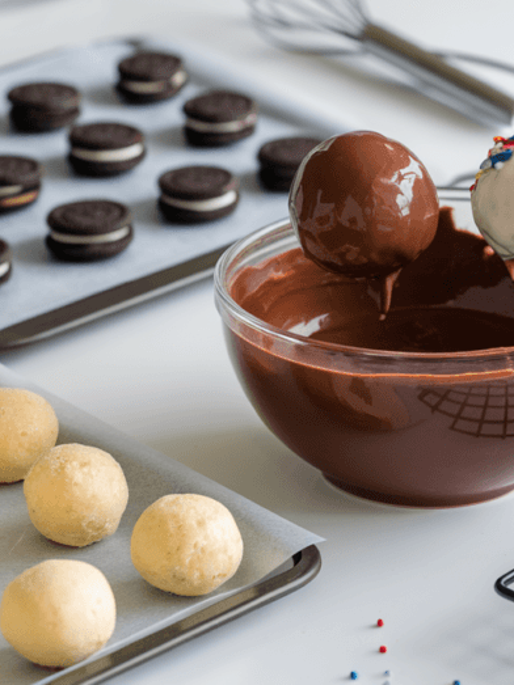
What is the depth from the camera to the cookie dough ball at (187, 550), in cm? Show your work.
Edges: (130, 544), (243, 544)
Actual span parallel to the image plane ~ 4.7 cm
Span in the image = 243 - 130 = 113 px
Focal length ~ 2890 px
Depth = focal length * actual span / span in the image = 2890 * 4.7 / 113 = 120.2 cm
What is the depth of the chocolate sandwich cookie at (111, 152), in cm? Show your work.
Edges: (70, 149), (145, 149)
Actual span parallel to the image plane ~ 4.0 cm
Span in the image = 145 - 70 = 75 px
Depth = focal length * actual span / span in the image = 2890 * 4.0 / 75 = 154.1 cm
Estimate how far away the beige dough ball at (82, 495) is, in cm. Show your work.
Edges: (23, 492), (129, 492)
Actual span parallel to the image plane ~ 4.5 cm
Span in the image = 129 - 23 = 106 px
Depth = focal length * actual span / span in the image = 2890 * 4.5 / 106 = 122.7 cm
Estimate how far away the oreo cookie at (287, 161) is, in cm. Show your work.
Edges: (260, 147), (314, 147)
Actual span parallel to the image plane ~ 2.9 cm
Span in the image = 314 - 260 = 54 px
Depth = focal length * actual span / span in the image = 2890 * 2.9 / 54 = 155.2 cm
